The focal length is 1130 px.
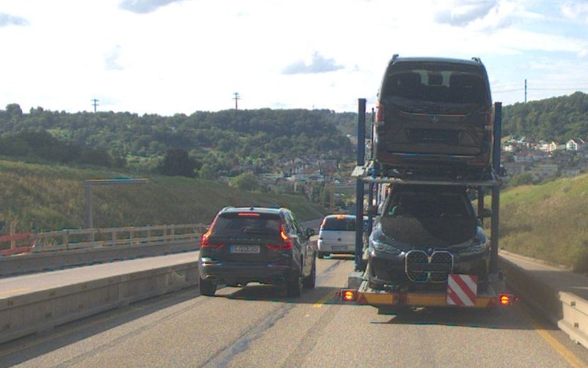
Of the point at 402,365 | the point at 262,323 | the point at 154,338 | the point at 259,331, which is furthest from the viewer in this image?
the point at 262,323

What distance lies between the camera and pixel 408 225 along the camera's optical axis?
670 inches

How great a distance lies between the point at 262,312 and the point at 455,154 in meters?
3.85

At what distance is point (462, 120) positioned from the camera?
16.7 meters

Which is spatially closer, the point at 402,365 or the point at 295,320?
the point at 402,365

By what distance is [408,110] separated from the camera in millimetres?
16875

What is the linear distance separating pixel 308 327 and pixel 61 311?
10.8 ft

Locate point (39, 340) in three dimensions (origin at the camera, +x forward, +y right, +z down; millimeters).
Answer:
(13793, -2981, 1772)

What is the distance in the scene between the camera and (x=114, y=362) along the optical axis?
11670 mm

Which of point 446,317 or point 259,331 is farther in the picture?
point 446,317

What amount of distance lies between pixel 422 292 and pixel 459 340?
12.5 ft

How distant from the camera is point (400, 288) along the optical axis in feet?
56.5

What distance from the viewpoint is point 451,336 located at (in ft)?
47.5

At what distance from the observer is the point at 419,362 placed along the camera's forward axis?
11735 millimetres

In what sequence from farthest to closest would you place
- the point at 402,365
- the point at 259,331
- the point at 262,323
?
the point at 262,323 → the point at 259,331 → the point at 402,365

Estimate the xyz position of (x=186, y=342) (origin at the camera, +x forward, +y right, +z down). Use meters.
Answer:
(13.59, -1.26, 1.79)

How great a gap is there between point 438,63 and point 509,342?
15.3 ft

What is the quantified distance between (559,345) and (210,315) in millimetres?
5909

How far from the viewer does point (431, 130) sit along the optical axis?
16.9 m

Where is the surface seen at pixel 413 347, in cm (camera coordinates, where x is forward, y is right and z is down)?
(1332, 141, 184)

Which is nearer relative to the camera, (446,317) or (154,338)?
(154,338)

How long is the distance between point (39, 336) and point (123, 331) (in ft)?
3.84

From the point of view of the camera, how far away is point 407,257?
1627 cm
